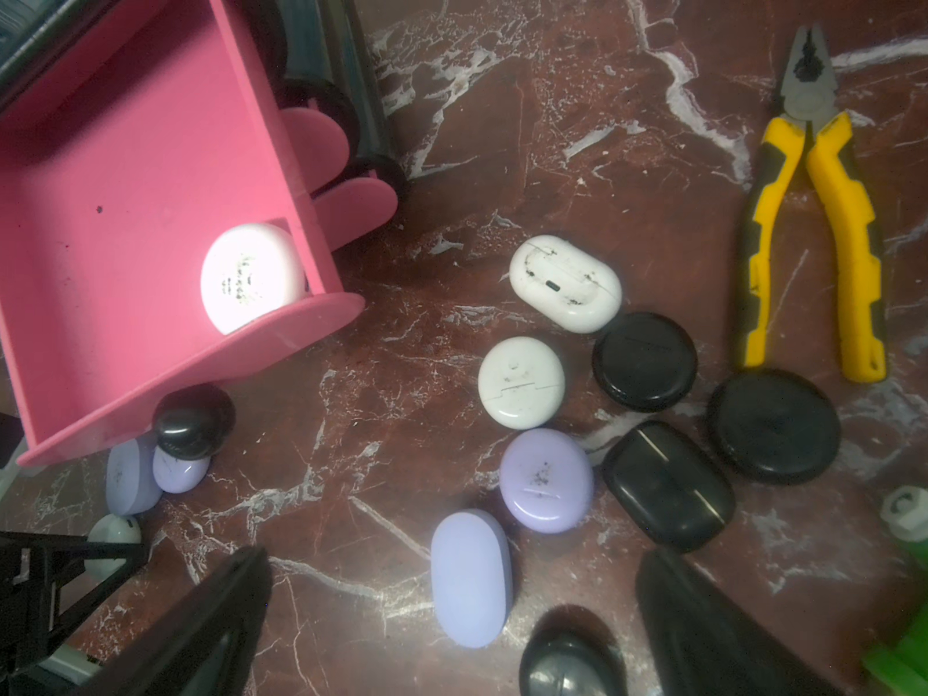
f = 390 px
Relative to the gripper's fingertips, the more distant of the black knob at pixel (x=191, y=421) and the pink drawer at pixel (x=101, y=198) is the pink drawer.
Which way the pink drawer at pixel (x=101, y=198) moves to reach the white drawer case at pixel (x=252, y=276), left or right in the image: right.
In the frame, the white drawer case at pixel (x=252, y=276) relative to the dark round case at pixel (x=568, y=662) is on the left.
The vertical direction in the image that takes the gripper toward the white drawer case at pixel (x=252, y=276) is up.
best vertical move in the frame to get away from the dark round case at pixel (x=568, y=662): up
